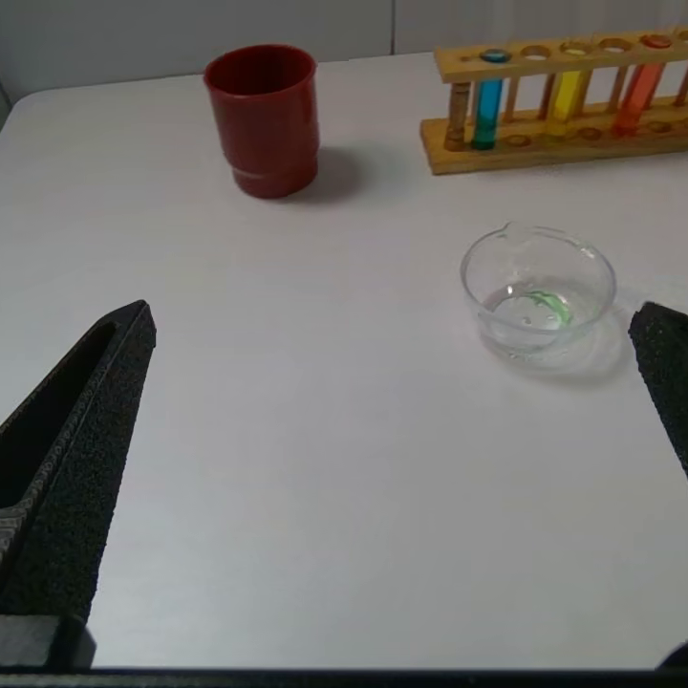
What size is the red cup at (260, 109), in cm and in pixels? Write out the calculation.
Real size ≈ 11.5 cm
Edges: (258, 45), (264, 198)
Size in pixels = √((264 − 258)² + (198 − 45)²) = 153 px
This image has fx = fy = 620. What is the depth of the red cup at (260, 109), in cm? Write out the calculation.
Depth = focal length × real size ÷ size in pixels = 620 × 11.5 ÷ 153 = 46.6 cm
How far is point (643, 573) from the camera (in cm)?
29.1
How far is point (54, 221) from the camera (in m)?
0.489
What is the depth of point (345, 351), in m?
0.388
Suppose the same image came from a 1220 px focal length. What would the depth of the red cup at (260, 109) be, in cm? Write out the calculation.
Depth = focal length × real size ÷ size in pixels = 1220 × 11.5 ÷ 153 = 91.7 cm
